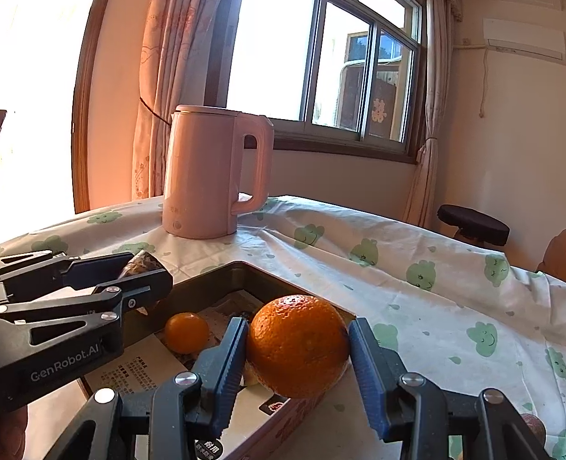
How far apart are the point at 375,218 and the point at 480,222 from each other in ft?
5.467

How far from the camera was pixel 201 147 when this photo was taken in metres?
0.406

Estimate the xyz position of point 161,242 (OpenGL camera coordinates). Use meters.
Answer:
(-0.194, -0.017, -0.419)

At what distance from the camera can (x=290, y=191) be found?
148.3cm

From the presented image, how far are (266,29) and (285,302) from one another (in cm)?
148.9

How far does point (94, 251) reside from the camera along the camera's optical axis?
0.364 meters

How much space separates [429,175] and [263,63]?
1567 millimetres

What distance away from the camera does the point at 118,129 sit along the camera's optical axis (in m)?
0.877

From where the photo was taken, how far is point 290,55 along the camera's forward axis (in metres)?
1.311

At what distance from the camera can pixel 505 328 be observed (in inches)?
10.33

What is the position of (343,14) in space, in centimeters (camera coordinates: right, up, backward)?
(36.0, 138.3, -138.6)

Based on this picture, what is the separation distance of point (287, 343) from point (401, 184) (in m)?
2.243

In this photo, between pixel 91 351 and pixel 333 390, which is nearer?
pixel 91 351

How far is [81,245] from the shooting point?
1.186 feet

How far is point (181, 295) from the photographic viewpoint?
241 mm

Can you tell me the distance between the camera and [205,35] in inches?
34.15

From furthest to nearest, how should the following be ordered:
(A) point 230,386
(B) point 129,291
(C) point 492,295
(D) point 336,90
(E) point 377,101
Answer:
(E) point 377,101 > (D) point 336,90 > (C) point 492,295 > (B) point 129,291 > (A) point 230,386

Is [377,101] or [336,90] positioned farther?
[377,101]

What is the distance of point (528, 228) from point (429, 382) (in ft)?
8.204

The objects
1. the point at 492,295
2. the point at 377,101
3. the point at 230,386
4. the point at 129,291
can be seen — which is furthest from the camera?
the point at 377,101

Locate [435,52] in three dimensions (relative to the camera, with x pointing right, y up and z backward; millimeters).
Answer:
(1175, 1449, -1679)

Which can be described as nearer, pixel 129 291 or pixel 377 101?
pixel 129 291

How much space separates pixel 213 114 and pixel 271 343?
37.7 centimetres
